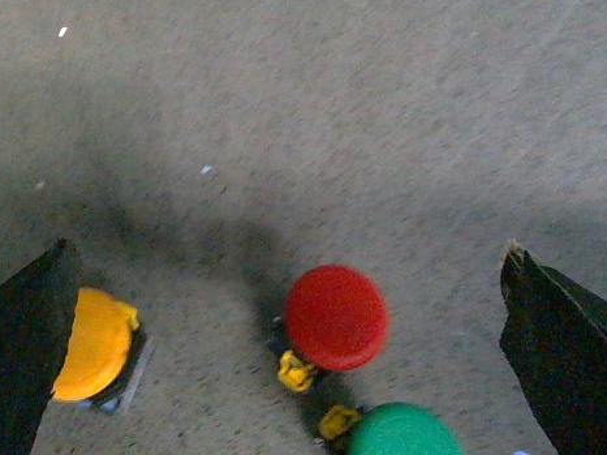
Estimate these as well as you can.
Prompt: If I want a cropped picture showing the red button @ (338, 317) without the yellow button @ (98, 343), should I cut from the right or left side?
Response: Left

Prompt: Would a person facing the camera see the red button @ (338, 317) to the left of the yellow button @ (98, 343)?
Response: Yes

